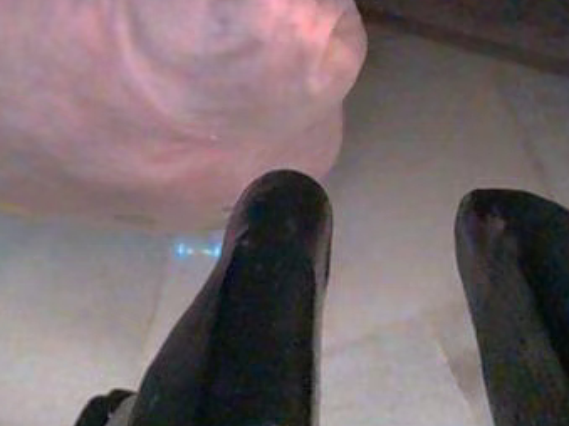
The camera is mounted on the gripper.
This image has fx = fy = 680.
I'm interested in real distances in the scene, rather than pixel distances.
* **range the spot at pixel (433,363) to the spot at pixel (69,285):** 0.337 m
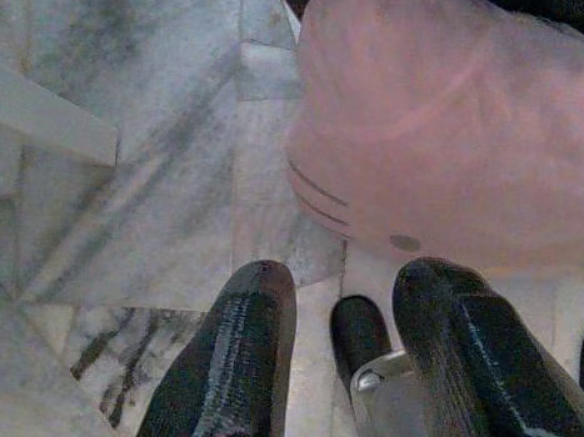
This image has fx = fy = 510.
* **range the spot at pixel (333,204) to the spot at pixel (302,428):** 0.321 m
